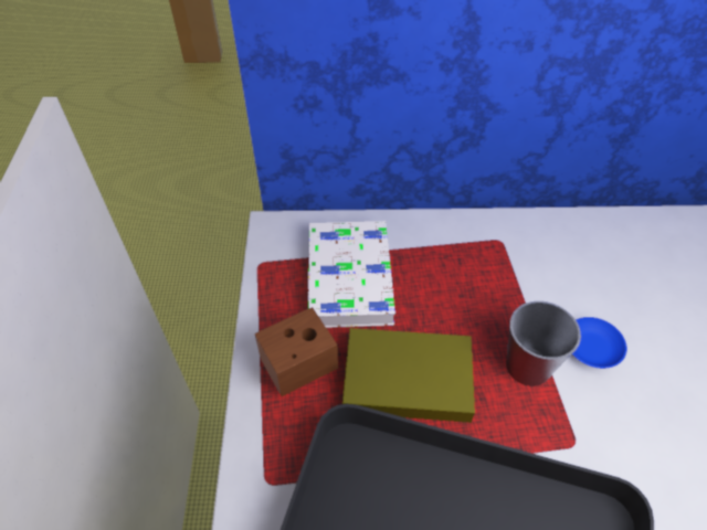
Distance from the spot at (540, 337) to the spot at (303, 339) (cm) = 34cm
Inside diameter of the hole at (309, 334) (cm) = 2cm
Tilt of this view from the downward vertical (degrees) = 39°
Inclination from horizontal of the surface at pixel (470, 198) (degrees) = 90°
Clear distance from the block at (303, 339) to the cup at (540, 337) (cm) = 23cm
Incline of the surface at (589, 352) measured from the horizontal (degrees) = 1°
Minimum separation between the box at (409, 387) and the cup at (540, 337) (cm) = 5cm
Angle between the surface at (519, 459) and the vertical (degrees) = 0°
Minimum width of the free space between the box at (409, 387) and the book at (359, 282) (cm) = 2cm
